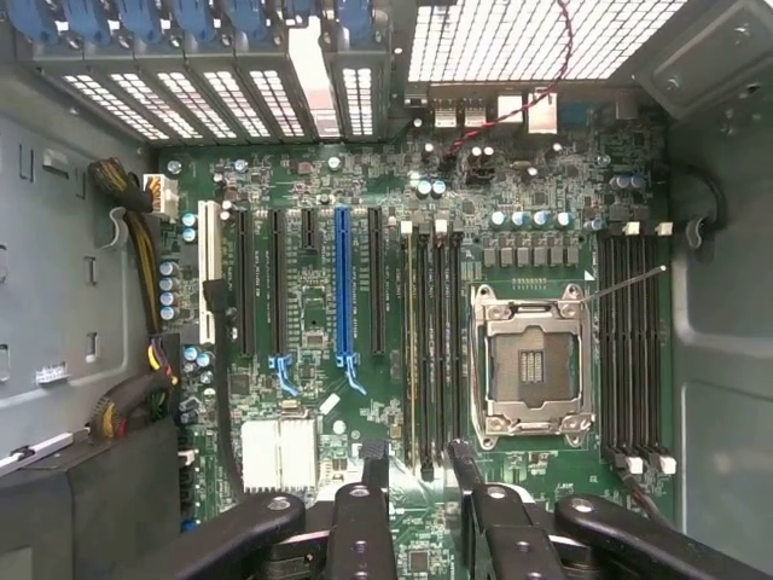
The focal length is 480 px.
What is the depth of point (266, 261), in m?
0.30
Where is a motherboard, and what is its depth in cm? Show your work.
Position in the image: (417, 308)
Endpoints: (182, 367), (669, 337)
Size in the image = sqrt((669 - 182)**2 + (367 - 337)**2) = 488 px
Actual size ~ 30.7 cm
Distance = focal length * actual size / size in the image = 480 * 30.7 / 488 = 30.2 cm
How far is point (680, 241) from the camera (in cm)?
29.7
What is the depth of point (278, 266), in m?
0.29
